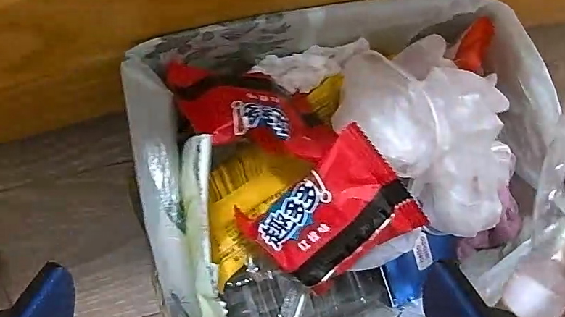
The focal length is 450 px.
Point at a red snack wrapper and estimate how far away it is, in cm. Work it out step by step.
Location: (351, 203)
Edges: (275, 261), (393, 170)
Size in the image = sqrt((393 - 275)^2 + (261 - 170)^2) = 149 px
Actual size ≈ 7.6 cm
Depth = focal length * actual size / size in the image = 450 * 7.6 / 149 = 23.0 cm
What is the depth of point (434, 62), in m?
0.254
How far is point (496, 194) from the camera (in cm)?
23.2
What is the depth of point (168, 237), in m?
0.206
